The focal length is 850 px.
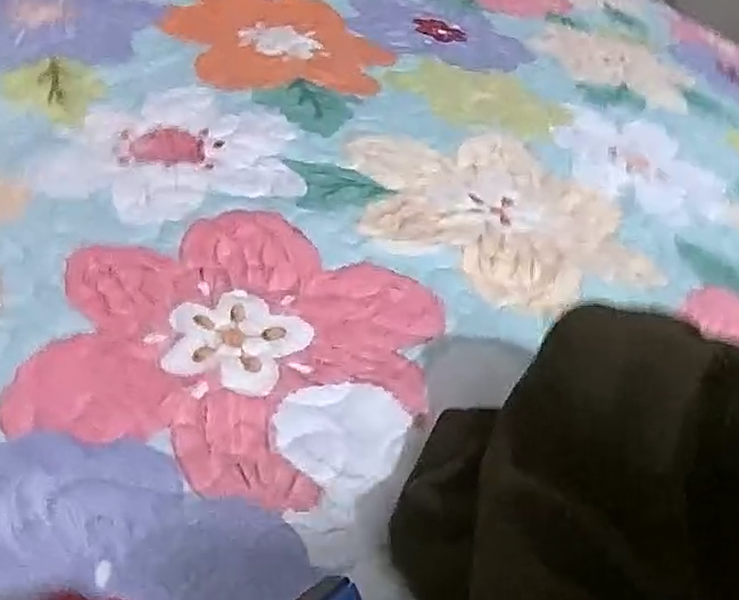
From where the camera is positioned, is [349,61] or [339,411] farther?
[349,61]

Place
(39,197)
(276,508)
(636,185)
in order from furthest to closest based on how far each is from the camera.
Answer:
(636,185), (39,197), (276,508)

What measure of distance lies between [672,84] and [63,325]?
58.1cm

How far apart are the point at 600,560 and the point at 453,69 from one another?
44.7 cm

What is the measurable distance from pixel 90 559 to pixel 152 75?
1.075 ft

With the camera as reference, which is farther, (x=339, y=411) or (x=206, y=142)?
(x=206, y=142)

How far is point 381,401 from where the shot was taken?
0.320 meters

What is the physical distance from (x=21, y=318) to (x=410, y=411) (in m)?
0.158

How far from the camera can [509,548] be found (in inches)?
9.02

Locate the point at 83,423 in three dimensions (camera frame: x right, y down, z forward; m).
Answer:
(-0.100, 0.039, 0.283)

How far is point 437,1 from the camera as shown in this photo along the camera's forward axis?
28.16 inches

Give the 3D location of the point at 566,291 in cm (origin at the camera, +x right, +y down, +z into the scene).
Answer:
(9.5, -0.5, 40.7)

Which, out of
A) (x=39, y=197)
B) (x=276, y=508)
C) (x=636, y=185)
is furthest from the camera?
(x=636, y=185)

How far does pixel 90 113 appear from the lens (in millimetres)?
445

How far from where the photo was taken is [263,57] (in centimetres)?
53.9

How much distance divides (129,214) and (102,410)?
0.118m

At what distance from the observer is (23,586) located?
23.1cm

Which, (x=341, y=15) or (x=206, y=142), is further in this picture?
(x=341, y=15)

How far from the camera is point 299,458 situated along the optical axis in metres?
0.292

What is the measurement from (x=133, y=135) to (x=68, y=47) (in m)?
0.124

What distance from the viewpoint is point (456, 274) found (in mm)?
396

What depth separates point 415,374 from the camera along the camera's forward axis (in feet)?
1.105

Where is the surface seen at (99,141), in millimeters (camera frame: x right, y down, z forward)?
(-142, -84, 424)
